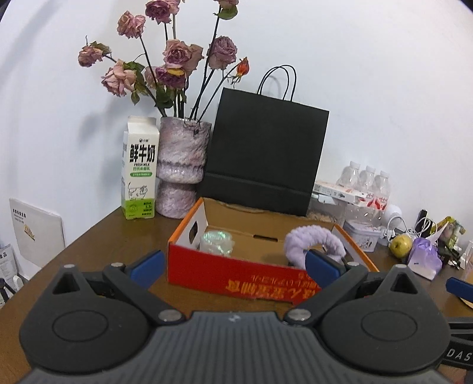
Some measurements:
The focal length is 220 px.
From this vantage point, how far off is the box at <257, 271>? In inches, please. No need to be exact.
Approx. 11 in
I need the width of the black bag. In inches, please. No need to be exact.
Approx. 10 in
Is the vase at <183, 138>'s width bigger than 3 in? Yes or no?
Yes
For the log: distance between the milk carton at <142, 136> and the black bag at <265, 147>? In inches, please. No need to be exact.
Approx. 11 in
